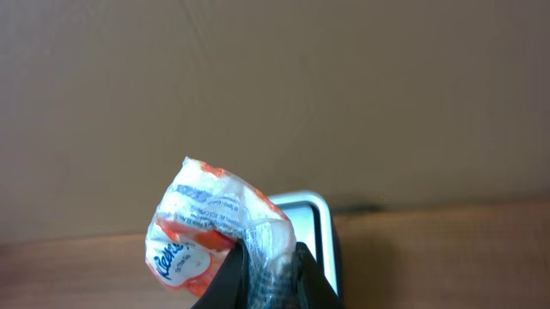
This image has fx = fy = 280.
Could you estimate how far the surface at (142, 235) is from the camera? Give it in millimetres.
approximately 460 mm
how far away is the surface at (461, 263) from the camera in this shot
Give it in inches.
approximately 10.2 in
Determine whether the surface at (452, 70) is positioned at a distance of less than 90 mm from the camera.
no
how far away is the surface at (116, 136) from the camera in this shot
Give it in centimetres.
approximately 32.9 cm
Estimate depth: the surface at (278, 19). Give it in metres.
approximately 0.214 m
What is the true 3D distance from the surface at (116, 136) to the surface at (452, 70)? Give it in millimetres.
approximately 348 mm
